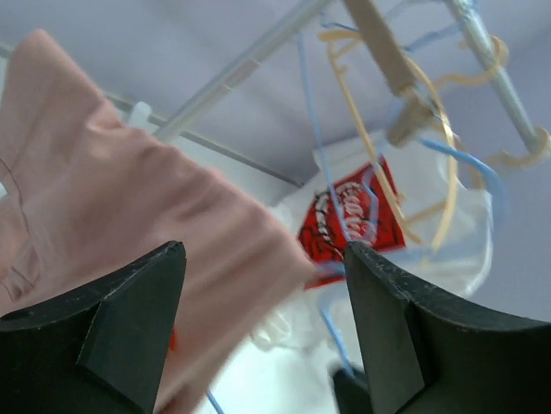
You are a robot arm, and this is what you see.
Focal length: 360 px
Say which is more distant from the camera: point (224, 101) or point (99, 219).
=> Point (224, 101) is further away.
Say which is more distant from the camera: point (313, 125) or point (113, 222).
=> Point (313, 125) is further away.
Say which is more distant from the camera: point (550, 171) or point (454, 394).
=> Point (550, 171) is further away.
what's the real distance point (99, 219) to point (313, 125)
=> Approximately 70.4 cm.
For the log: distance between point (411, 398) and point (113, 222)?
=> Roughly 19.2 cm.
